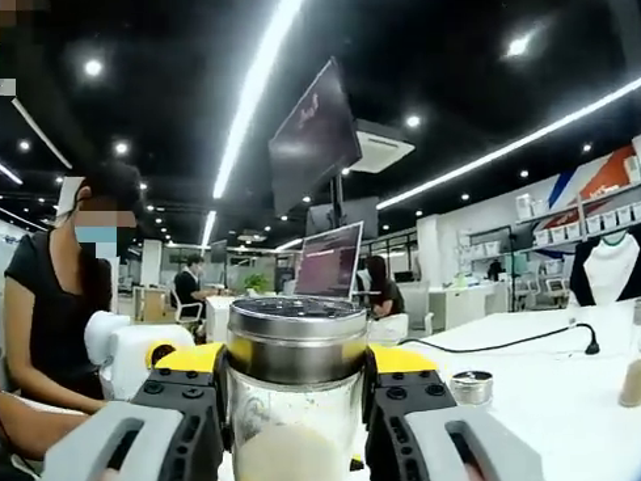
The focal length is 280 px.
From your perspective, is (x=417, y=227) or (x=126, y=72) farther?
(x=417, y=227)

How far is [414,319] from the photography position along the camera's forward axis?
2.575 metres

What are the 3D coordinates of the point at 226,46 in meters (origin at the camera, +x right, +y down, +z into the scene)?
(-0.800, -1.710, 1.898)

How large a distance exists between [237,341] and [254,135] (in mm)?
3686

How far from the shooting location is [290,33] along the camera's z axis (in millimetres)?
1843

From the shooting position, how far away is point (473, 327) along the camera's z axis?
2.687 feet

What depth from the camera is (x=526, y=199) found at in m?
4.009

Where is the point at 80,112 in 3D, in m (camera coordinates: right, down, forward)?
(-3.004, -1.592, 2.216)

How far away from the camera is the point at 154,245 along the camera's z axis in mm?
5709

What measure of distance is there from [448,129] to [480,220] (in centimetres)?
261.7

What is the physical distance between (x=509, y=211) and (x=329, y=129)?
530.6cm

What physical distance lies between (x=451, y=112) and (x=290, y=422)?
363.0 cm

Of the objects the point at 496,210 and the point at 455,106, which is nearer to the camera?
the point at 455,106

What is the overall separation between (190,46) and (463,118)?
3.228 m

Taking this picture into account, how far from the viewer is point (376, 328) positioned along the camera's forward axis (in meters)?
2.069

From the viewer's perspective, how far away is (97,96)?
81.46 inches

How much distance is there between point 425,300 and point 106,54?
3.955 metres

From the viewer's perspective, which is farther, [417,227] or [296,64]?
[417,227]

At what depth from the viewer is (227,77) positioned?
2.299 metres

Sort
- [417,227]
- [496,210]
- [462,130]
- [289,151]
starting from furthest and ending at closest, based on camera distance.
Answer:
[417,227] → [496,210] → [462,130] → [289,151]

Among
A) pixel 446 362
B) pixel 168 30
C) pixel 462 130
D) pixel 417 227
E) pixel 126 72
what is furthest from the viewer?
pixel 417 227

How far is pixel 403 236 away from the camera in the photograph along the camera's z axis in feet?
19.363

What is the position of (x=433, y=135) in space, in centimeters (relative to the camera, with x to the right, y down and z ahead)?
(158.7, -141.3, 341.1)
